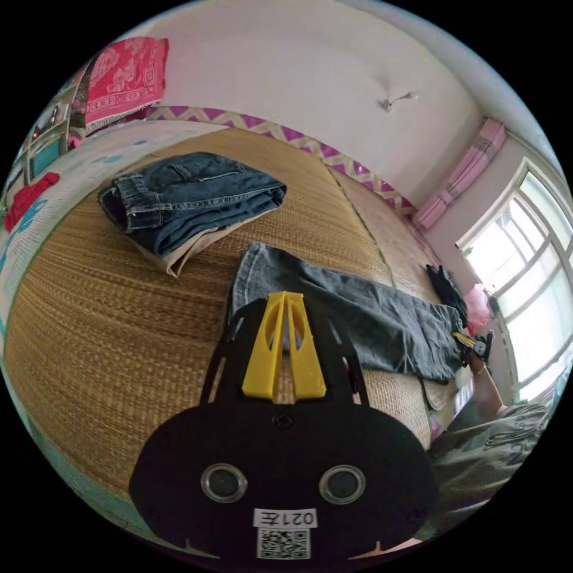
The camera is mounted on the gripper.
[INFO] the surface at <354, 318> compared to the surface at <243, 284>, nearer: The surface at <243, 284>
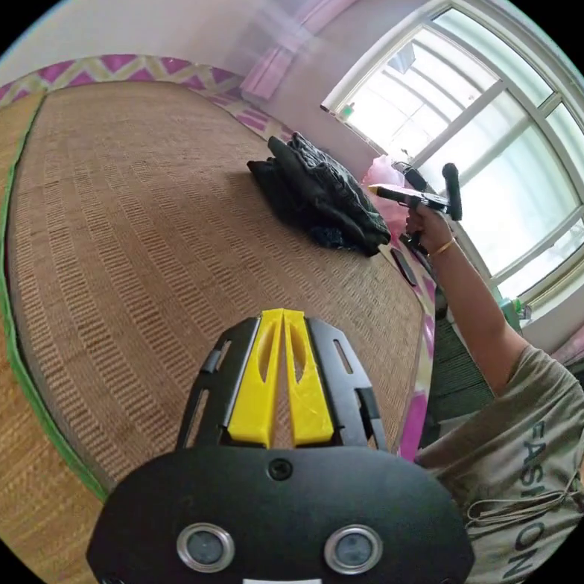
[INFO] the surface at <400, 321> compared to the surface at <141, 302>, nearer: The surface at <141, 302>
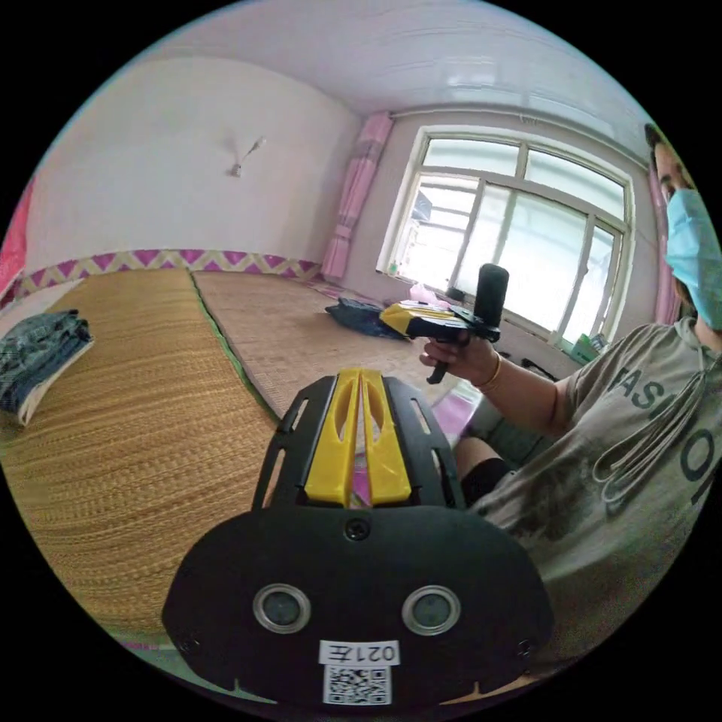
[INFO] the surface at <544, 349> compared to the surface at <294, 362>, nearer: The surface at <294, 362>
